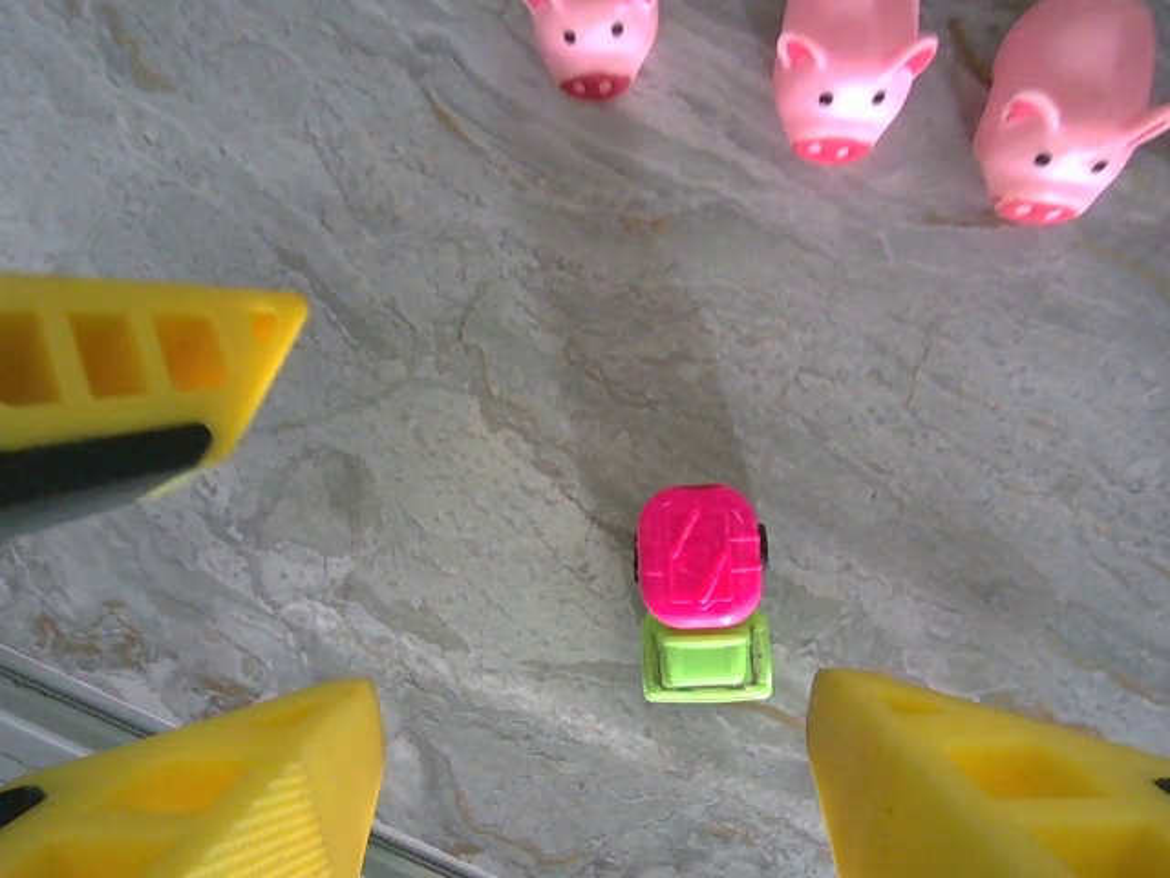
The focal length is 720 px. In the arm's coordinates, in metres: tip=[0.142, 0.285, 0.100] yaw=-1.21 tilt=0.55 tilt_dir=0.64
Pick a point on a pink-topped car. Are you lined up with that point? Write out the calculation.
Pink-topped car: pixel (701, 604)
Where the gripper would land: (642, 627)
Offset right in the picture ≈ 0.013 m
Offset up in the picture ≈ 0.007 m
Picture right, in the arm's axes = (cos(yaw), sin(yaw)) = (cos(-1.21), sin(-1.21)) = (0.353, -0.936)
Picture up, in the arm's axes = (-sin(yaw), cos(yaw)) = (0.936, 0.353)
Move = offset right · picture right + offset up · picture up = 0.013 · (0.353, -0.936) + 0.007 · (0.936, 0.353) = (0.011, -0.010) m
New position = tip + move = (0.142, 0.285) + (0.011, -0.010) = (0.153, 0.275) m
Length of the move = √(0.011² + (-0.010)²) = 0.015 m
Lined up (within 0.02 m)? 0.015 < 0.02, so yes
